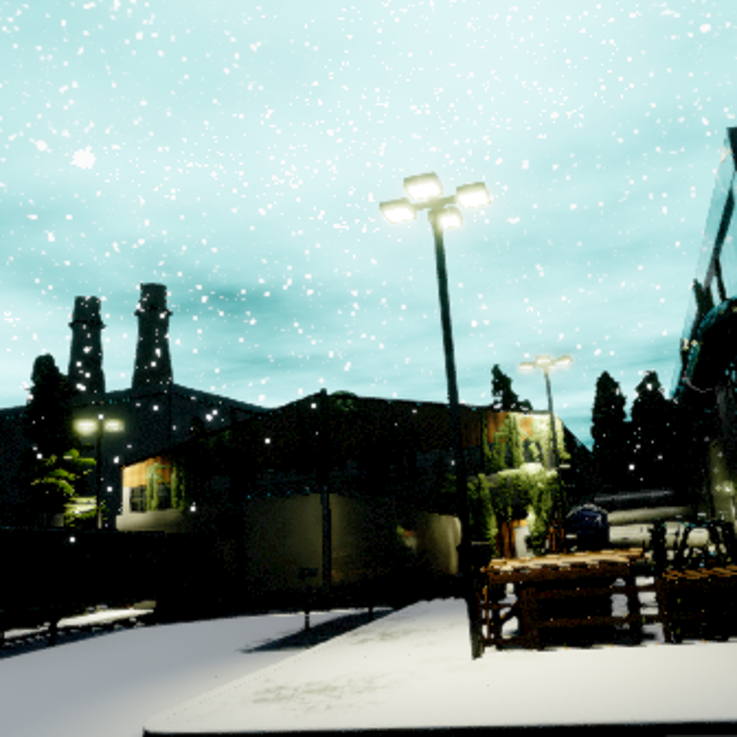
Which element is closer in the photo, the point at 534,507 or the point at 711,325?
the point at 711,325

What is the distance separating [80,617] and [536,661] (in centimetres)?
2994

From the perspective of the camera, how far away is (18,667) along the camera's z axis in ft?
71.0

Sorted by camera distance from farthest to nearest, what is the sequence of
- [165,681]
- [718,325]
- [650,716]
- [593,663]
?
[165,681] > [718,325] > [593,663] > [650,716]

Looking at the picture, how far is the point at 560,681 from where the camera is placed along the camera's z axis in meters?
11.0

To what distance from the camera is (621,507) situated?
40543 mm

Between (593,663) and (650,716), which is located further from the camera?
(593,663)

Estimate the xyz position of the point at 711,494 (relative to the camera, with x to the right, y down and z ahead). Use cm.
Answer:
(1736, 642, 3333)

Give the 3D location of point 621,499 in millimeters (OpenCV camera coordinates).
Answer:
(15512, 7998, 40812)

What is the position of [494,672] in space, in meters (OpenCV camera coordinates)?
(2.32, 5.43, 12.29)

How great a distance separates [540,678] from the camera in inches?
447

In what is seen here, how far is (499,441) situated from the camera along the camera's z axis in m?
33.5

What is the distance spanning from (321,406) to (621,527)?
1620 cm

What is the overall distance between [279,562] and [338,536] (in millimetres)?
1745

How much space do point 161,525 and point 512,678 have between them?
3104 centimetres

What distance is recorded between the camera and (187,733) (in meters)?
10.7

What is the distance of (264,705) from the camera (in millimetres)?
11895

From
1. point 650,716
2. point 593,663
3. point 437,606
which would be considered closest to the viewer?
point 650,716

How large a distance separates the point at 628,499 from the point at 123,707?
109ft

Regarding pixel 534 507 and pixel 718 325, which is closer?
pixel 718 325

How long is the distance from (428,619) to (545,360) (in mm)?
15184

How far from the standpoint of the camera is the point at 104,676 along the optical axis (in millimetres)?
18362

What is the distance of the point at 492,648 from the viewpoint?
14633mm
